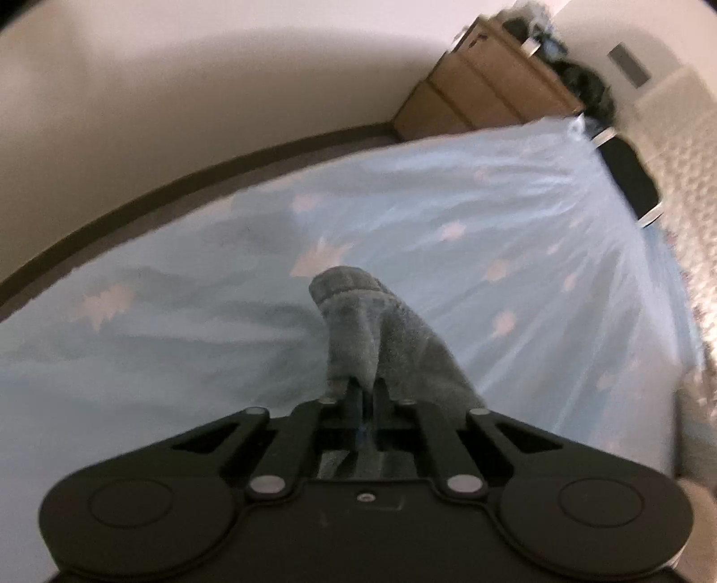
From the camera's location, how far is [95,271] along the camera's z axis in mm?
166

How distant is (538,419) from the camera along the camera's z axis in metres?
0.275

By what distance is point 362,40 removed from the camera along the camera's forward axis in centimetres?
60.0

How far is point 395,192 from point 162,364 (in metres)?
0.228

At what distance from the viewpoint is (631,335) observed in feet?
1.371

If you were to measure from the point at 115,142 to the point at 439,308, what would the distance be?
662mm

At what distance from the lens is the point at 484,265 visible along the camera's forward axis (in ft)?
0.989

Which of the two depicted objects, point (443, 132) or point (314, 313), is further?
point (443, 132)

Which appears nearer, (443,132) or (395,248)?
(395,248)

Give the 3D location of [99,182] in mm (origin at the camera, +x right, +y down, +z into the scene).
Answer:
(-561, -269, 514)

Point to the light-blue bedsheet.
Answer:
[179, 340]

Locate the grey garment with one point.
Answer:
(381, 340)

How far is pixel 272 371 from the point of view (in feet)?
0.635

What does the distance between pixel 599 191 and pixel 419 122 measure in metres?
0.648

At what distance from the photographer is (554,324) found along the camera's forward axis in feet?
1.065

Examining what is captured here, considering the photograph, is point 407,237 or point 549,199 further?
point 549,199

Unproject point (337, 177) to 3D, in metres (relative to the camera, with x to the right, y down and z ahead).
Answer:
(-0.022, -0.108, 0.262)

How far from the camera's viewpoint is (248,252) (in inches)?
8.34

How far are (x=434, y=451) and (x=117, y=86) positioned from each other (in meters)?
0.657
